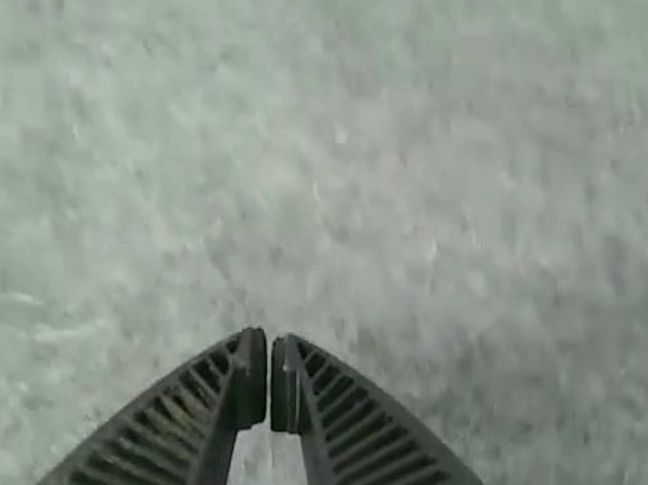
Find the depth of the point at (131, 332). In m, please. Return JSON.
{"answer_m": 0.212}
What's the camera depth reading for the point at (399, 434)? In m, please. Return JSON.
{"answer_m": 0.102}
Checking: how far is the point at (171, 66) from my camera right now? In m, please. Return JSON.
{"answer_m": 0.269}
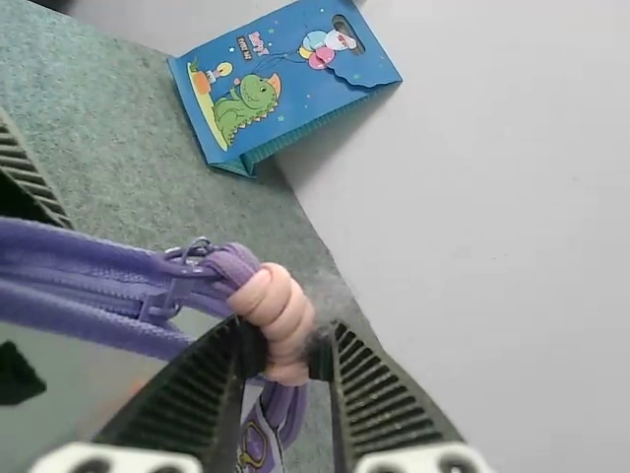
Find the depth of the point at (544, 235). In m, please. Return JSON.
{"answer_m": 0.462}
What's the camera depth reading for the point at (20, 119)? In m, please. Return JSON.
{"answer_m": 0.411}
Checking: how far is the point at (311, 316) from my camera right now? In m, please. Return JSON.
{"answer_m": 0.110}
